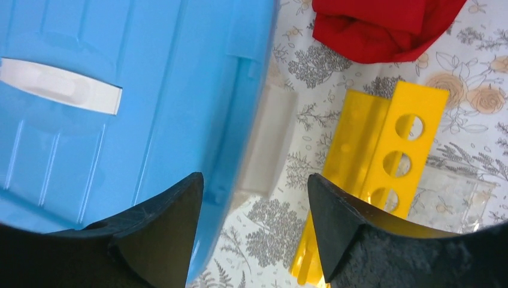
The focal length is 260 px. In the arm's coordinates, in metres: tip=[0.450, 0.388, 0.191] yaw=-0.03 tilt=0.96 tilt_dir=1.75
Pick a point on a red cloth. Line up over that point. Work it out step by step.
Red cloth: pixel (376, 31)
Spot straight below the gripper: (299, 169)
Gap right in the image ≈ 0.090 m
Gap up in the image ≈ 0.152 m
Image right, in the arm's axes = (cos(yaw), sin(yaw)) = (cos(-0.03), sin(-0.03)) = (1.000, -0.030)
Image up, in the arm's axes = (-sin(yaw), cos(yaw)) = (0.030, 1.000)
Move = gap right * image right + gap up * image up = 0.090 * (1.000, -0.030) + 0.152 * (0.030, 1.000) = (0.095, 0.149) m
Goal = tip + move = (0.450, 0.388) + (0.095, 0.149) = (0.545, 0.537) m
Distance to move = sqrt(0.095^2 + 0.149^2) = 0.177 m
Lined up before the move (within 0.02 m)? 0.177 >= 0.02, so no
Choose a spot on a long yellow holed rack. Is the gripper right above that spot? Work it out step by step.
Long yellow holed rack: pixel (415, 99)
Spot straight below the gripper: (299, 169)
Gap right in the image ≈ 0.107 m
Gap up in the image ≈ 0.059 m
Image right, in the arm's axes = (cos(yaw), sin(yaw)) = (cos(-0.03), sin(-0.03)) = (1.000, -0.030)
Image up, in the arm's axes = (-sin(yaw), cos(yaw)) = (0.030, 1.000)
Move = gap right * image right + gap up * image up = 0.107 * (1.000, -0.030) + 0.059 * (0.030, 1.000) = (0.109, 0.056) m
Goal = tip + move = (0.450, 0.388) + (0.109, 0.056) = (0.559, 0.444) m
Distance to move = sqrt(0.109^2 + 0.056^2) = 0.123 m
Lined up (within 0.02 m)? 0.123 >= 0.02, so no
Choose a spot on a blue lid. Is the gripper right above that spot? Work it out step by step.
Blue lid: pixel (177, 50)
Spot straight below the gripper: (299, 169)
Gap right in the image ≈ -0.052 m
Gap up in the image ≈ 0.082 m
Image right, in the arm's axes = (cos(yaw), sin(yaw)) = (cos(-0.03), sin(-0.03)) = (1.000, -0.030)
Image up, in the arm's axes = (-sin(yaw), cos(yaw)) = (0.030, 1.000)
Move = gap right * image right + gap up * image up = -0.052 * (1.000, -0.030) + 0.082 * (0.030, 1.000) = (-0.050, 0.084) m
Goal = tip + move = (0.450, 0.388) + (-0.050, 0.084) = (0.400, 0.472) m
Distance to move = sqrt((-0.050)^2 + 0.084^2) = 0.098 m
Lined up (within 0.02 m)? 0.098 >= 0.02, so no
